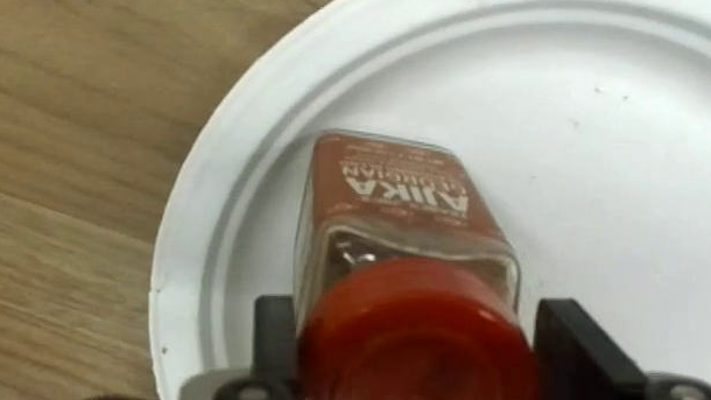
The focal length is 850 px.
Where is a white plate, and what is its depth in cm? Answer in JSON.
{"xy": [681, 126], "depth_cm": 23.4}
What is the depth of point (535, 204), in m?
0.247
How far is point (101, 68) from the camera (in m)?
0.246
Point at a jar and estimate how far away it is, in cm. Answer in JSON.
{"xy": [416, 357], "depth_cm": 14.9}
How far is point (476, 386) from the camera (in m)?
0.150
